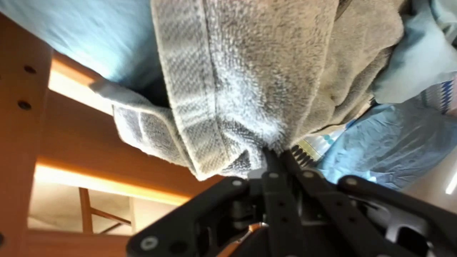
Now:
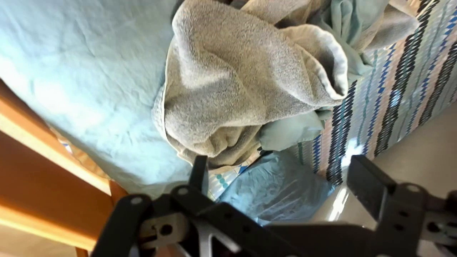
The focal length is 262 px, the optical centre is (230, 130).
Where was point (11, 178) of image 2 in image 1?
[146, 165]
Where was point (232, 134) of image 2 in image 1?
[339, 94]
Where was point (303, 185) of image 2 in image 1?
[428, 131]
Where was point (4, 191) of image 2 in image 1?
[144, 178]
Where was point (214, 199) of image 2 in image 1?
[319, 156]
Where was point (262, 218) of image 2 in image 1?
[375, 171]
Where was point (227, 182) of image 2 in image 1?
[332, 138]
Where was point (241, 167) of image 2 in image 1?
[349, 122]
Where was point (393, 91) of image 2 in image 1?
out of view
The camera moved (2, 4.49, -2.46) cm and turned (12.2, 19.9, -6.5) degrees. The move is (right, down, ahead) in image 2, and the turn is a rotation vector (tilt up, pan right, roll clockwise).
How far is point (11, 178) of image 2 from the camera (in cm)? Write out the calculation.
In image 1: (146, 165)
Lens distortion: small
With the camera's turn undone = (146, 165) rotated by (-12.2, -19.9, 6.5) degrees = (10, 220)
Disparity in y = 220 - 178 = 42 px
Pixels from centre = 220 - 130 = 90 px
Depth = (focal length * move down - pixels from centre * move ahead) / disparity = (262 * 4.49 - 90 * (-2.46)) / 42 = (1176.38 - (-221.4)) / 42 = 1397.78 / 42 = 33.3 cm
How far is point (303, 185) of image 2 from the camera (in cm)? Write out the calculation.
In image 1: (428, 131)
Lens distortion: small
With the camera's turn undone = (428, 131) rotated by (-12.2, -19.9, 6.5) degrees = (310, 198)
Disparity in y = 198 - 185 = 13 px
Pixels from centre = 198 - 130 = 68 px
Depth = (focal length * move down - pixels from centre * move ahead) / disparity = (262 * 4.49 - 68 * (-2.46)) / 13 = (1176.38 - (-167.28)) / 13 = 1343.66 / 13 = 103.4 cm
